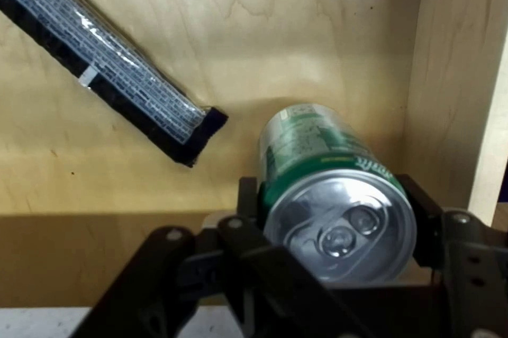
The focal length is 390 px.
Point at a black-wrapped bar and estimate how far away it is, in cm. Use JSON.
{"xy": [107, 70], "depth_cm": 22.0}
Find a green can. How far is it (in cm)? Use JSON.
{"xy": [306, 133], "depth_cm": 16.7}
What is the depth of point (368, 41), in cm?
23.6
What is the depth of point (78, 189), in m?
0.276
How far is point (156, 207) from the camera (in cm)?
28.1
